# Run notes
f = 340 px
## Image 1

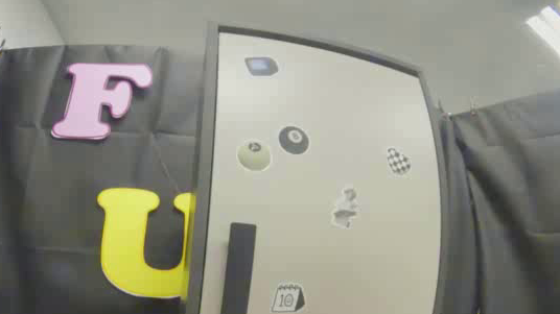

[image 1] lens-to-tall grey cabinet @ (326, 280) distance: 15.3 inches
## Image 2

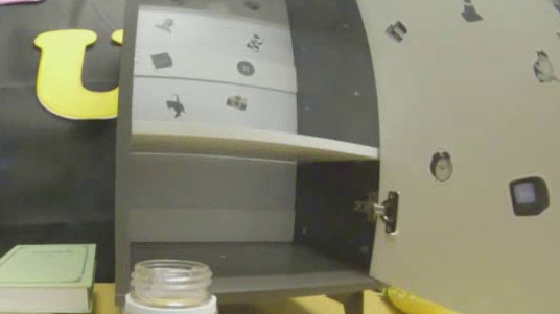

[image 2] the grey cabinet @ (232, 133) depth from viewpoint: 15.9 inches
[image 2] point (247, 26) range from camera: 29.6 inches
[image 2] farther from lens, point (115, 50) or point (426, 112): point (115, 50)
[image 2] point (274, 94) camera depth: 29.4 inches
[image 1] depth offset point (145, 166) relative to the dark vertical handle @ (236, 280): 21.4 inches
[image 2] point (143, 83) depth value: 24.5 inches
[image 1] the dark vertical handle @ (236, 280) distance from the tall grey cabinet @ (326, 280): 4.9 inches
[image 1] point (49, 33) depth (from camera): 77.6 inches
